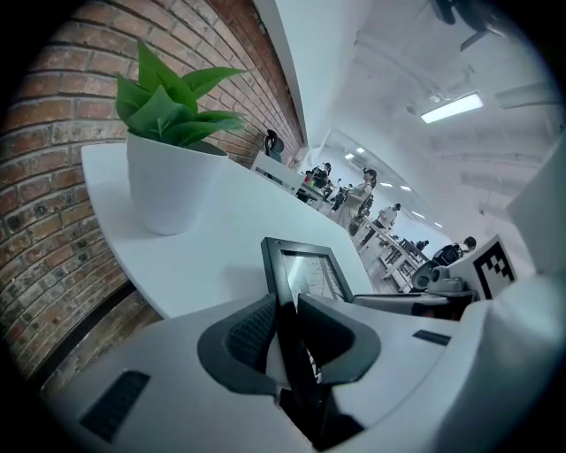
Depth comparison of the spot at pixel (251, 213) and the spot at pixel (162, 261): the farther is the spot at pixel (251, 213).
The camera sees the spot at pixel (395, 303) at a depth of 0.100 m.
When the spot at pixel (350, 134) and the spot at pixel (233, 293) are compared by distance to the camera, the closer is the spot at pixel (233, 293).
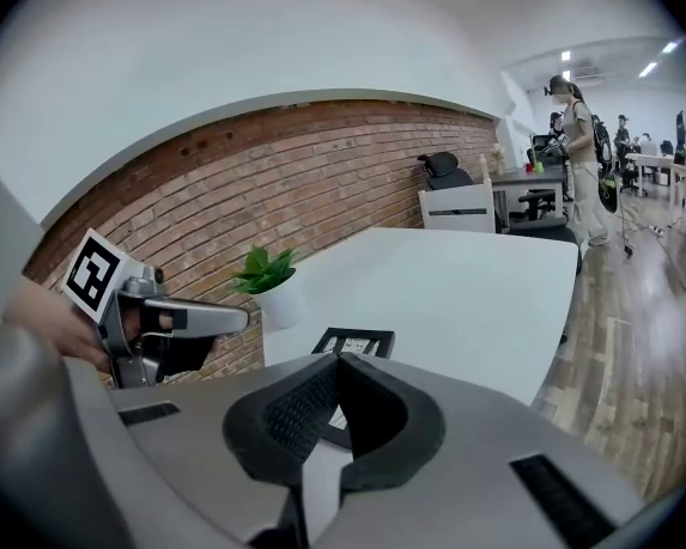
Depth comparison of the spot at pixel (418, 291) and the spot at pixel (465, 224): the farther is the spot at pixel (465, 224).
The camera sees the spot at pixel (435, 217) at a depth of 0.855 m.
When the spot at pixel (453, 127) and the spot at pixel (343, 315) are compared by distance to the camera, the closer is the spot at pixel (343, 315).
